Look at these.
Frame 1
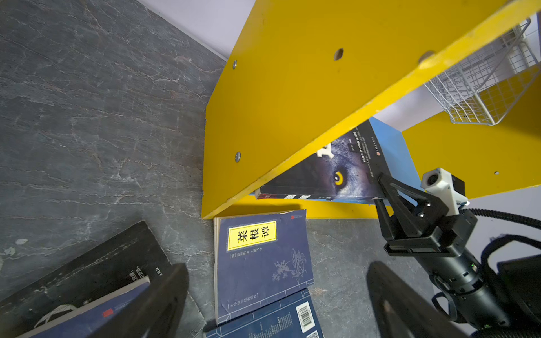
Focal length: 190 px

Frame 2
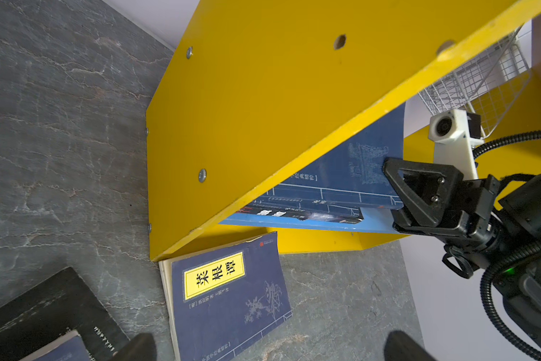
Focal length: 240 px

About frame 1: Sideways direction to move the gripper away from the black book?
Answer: right
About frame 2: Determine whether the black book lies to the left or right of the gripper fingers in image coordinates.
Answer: left
